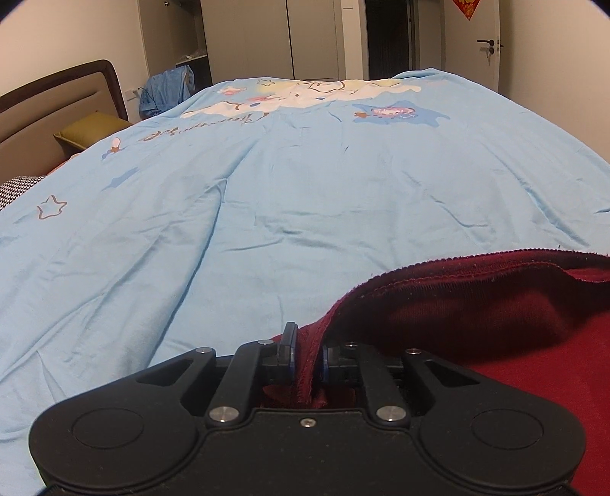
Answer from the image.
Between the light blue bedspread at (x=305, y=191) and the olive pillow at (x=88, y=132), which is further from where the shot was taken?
olive pillow
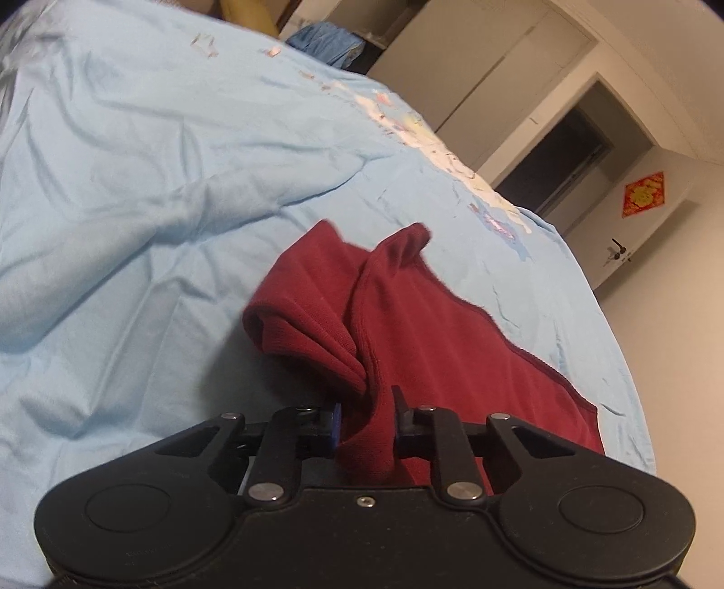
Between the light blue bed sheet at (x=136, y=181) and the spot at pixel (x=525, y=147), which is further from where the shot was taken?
spot at pixel (x=525, y=147)
